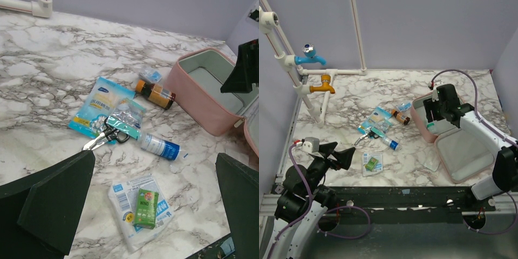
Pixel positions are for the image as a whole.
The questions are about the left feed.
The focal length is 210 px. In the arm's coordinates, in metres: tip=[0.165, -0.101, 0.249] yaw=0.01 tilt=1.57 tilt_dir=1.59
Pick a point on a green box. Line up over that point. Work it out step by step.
Green box: at (145, 206)
Going straight down, the gripper lands at: (97, 238)
Offset right in the image ≈ 0.062 m
Offset up in the image ≈ 0.047 m
Image right, in the arm's axes = (cos(yaw), sin(yaw)) = (cos(0.01), sin(0.01)) = (1.000, 0.010)
Image up, in the arm's axes = (-sin(yaw), cos(yaw)) = (-0.010, 1.000)
Move = offset right · image right + offset up · image up = 0.062 · (1.000, 0.010) + 0.047 · (-0.010, 1.000) = (0.062, 0.048) m
Goal = tip + move = (0.165, -0.101) + (0.062, 0.048) = (0.227, -0.053) m
Distance to move = √(0.062² + 0.048²) = 0.078 m
Lined up before the move (within 0.02 m)? 0.078 ≥ 0.02, so no
